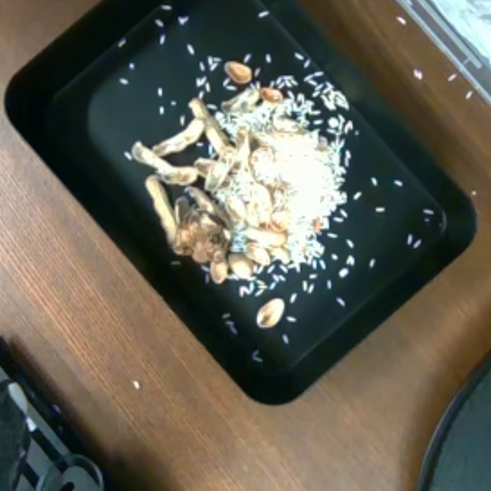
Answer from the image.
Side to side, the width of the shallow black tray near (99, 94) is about 0.28 m.
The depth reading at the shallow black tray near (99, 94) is 0.41 m.
